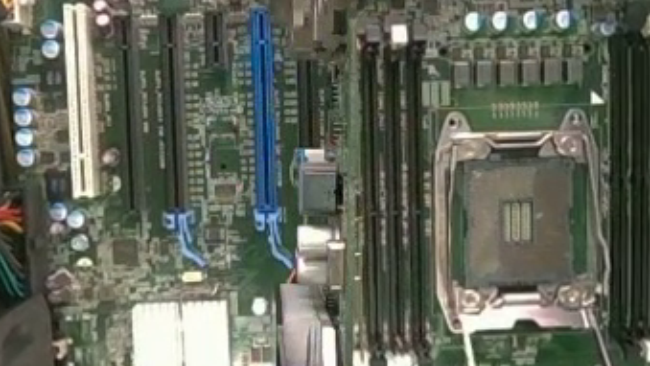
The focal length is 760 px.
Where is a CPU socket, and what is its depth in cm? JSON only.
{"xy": [522, 253], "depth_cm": 35.1}
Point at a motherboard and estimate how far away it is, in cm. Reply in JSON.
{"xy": [497, 148], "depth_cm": 34.8}
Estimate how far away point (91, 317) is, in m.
0.354
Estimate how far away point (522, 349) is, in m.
0.357
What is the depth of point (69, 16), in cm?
33.2
